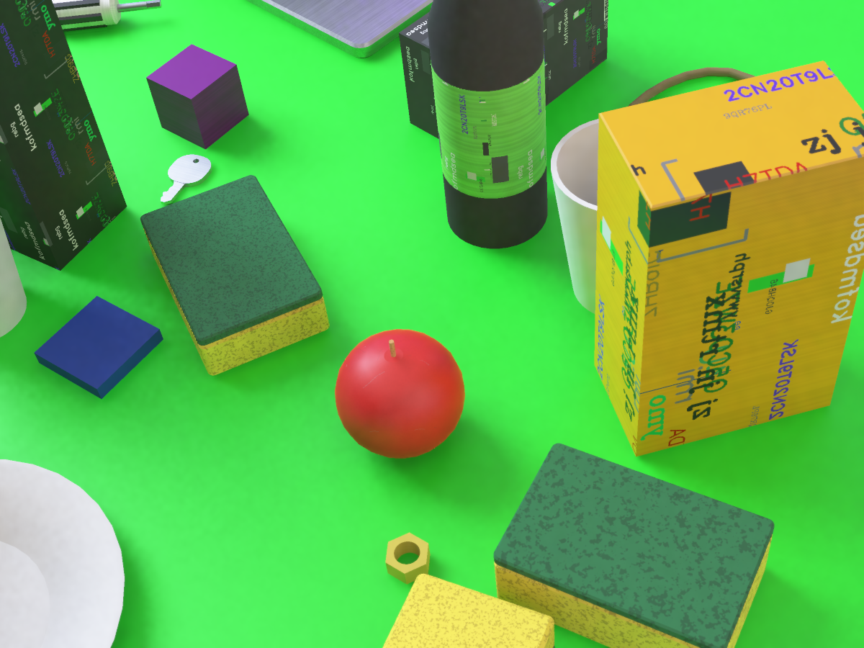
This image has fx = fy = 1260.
<question>How far back from the lens is the spot at pixel (56, 2)? I need it in inches.</question>
<answer>about 35.5 inches</answer>
<question>What's the camera depth reading for the tile at (99, 346)? I need it in inches.</question>
<answer>about 27.5 inches</answer>
<question>Which is nearest the camera out of the screwdriver at (96, 12) and the sponge at (235, 274)?</question>
<answer>the sponge</answer>
<question>So how far away from us is the nut at (405, 547) in this picture? I need it in inches.</question>
<answer>about 23.7 inches</answer>
